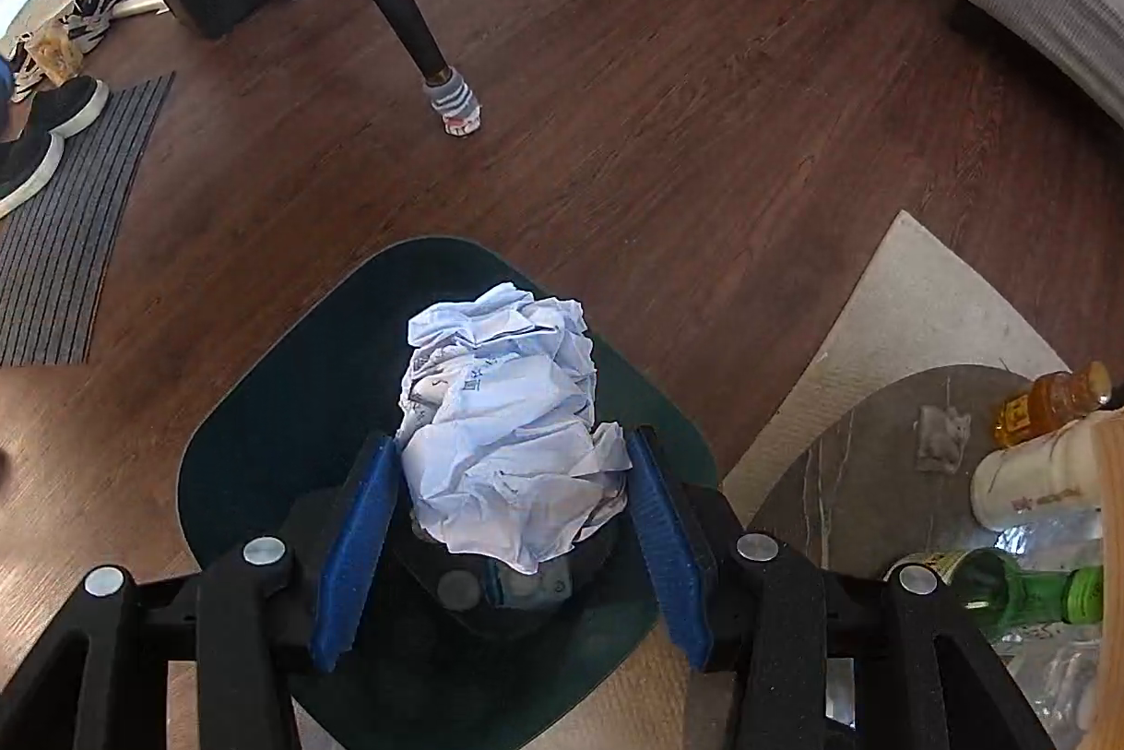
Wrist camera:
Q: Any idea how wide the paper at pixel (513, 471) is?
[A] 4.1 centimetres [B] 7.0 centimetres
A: A
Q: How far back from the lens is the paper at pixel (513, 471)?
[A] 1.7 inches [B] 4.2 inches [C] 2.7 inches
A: B
